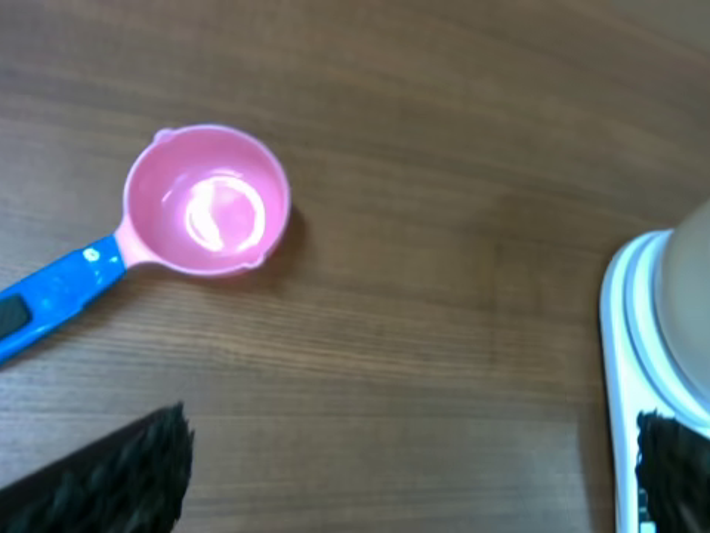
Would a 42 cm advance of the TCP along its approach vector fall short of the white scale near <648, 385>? no
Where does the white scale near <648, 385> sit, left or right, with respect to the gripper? right
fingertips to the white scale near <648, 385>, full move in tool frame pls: right by 14.8 cm, down by 13.4 cm, forward by 17.7 cm
